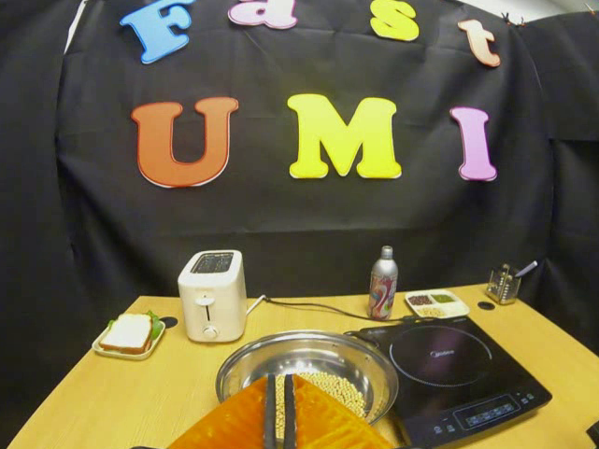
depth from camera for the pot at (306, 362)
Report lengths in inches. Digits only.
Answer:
18.8
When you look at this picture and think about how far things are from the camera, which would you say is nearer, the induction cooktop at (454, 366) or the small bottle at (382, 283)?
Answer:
induction cooktop
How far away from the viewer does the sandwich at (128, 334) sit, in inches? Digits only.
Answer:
19.5
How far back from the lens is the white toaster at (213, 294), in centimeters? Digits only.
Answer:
52.7
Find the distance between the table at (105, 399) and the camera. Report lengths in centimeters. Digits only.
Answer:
33.8
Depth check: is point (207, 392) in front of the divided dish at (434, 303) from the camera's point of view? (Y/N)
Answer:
Y
